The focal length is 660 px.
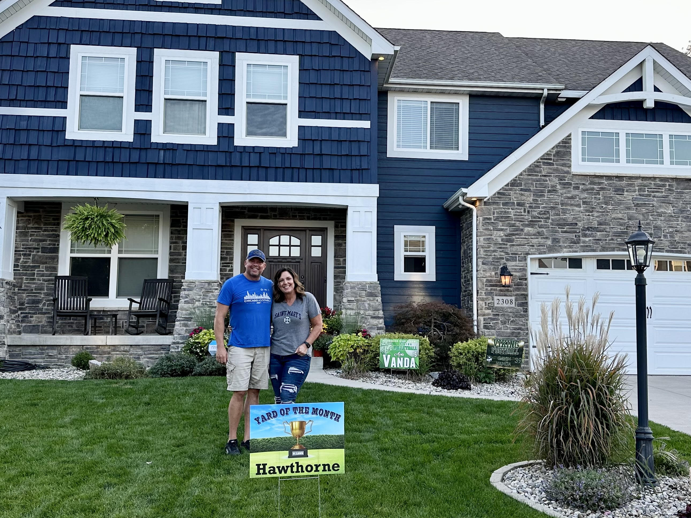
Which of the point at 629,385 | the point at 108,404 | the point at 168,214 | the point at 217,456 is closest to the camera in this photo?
the point at 217,456

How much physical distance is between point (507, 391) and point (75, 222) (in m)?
7.93

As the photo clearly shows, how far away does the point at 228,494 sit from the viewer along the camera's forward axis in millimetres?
4861

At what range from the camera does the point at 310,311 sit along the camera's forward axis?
6214 millimetres

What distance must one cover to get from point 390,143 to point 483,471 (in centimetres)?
961

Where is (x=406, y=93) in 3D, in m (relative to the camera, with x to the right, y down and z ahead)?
(1.33, -3.57, 14.16)

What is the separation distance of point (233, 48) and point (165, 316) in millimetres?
5312

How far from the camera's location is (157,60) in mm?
12532

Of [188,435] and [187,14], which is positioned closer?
[188,435]

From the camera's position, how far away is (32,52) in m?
12.4

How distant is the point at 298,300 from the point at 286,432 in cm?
197

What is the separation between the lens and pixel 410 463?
5675mm

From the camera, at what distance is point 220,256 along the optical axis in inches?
516

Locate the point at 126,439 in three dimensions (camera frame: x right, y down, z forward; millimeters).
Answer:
(-2101, 1745, 6441)

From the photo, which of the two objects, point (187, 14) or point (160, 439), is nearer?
point (160, 439)

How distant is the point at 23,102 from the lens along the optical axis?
12310 millimetres

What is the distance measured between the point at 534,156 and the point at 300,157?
4501mm

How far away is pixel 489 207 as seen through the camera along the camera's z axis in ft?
40.6

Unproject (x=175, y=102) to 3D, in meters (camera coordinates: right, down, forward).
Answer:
(-3.19, -2.95, 12.57)

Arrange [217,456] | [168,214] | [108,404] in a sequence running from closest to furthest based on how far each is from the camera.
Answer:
[217,456] → [108,404] → [168,214]

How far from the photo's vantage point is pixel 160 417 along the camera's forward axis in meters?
7.33

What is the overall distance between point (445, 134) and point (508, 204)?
8.70ft

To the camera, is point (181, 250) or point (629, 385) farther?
point (181, 250)
